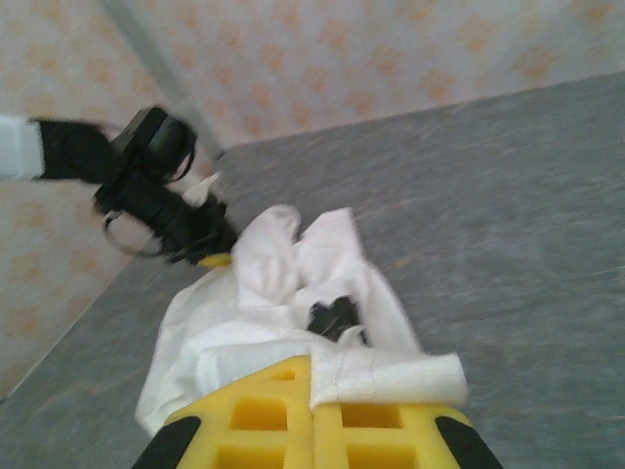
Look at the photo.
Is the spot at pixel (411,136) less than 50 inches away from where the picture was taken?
yes
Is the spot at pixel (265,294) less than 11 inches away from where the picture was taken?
no
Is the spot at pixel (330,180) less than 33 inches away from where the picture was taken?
yes
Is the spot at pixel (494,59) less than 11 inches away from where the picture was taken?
no
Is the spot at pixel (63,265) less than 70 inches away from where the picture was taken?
yes
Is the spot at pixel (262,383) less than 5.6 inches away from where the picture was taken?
yes
